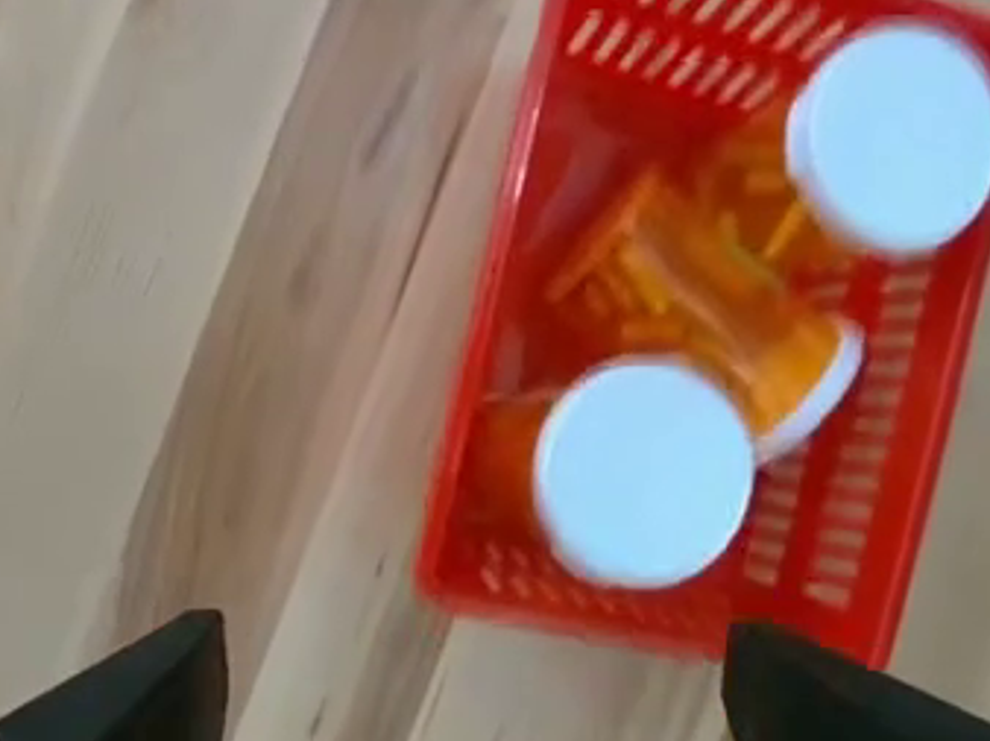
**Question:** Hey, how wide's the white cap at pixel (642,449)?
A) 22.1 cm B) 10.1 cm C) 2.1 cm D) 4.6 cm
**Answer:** D)

